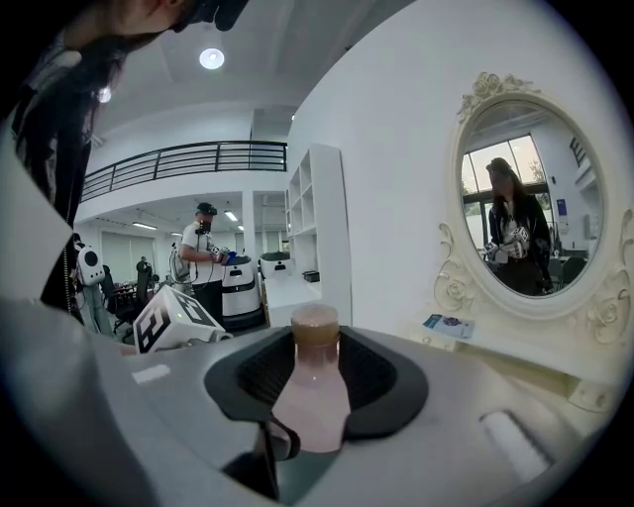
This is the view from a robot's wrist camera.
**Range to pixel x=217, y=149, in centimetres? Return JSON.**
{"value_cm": 266.4}

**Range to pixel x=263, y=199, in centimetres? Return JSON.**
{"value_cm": 344.1}

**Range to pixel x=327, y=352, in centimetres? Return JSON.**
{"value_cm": 9.6}

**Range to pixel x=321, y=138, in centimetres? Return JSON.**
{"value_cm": 135.8}

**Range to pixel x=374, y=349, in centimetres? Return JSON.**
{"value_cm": 7.0}

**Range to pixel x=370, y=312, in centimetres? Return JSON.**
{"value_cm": 87.4}

